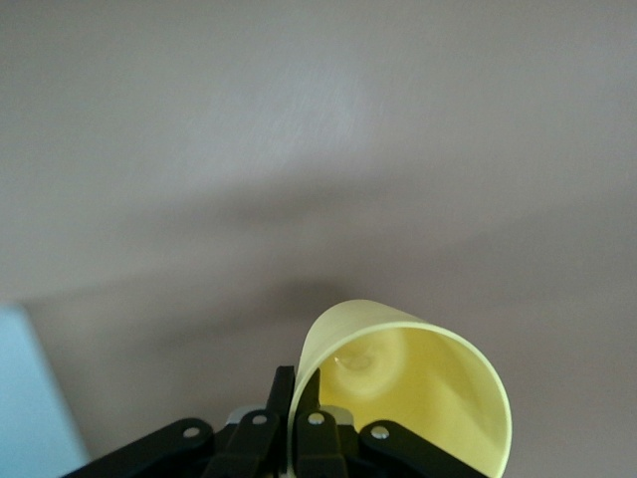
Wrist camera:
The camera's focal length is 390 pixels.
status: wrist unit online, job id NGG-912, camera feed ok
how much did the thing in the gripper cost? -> can't tell from the photo
Which is nearest the camera out of the surface at (117, 364) and the cup at pixel (419, 383)? -> the cup at pixel (419, 383)
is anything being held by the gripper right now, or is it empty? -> it's holding something
Let me know the depth of the surface at (342, 138). -> roughly 26.3 centimetres
Depth estimate for the surface at (386, 339), please. -> roughly 22.6 centimetres
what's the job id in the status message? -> the job id is NGG-912.
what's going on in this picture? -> a black gripper is holding a pale yellow cup by its rim above a plain greyish surface, with a light blue patch in the lower left corner.
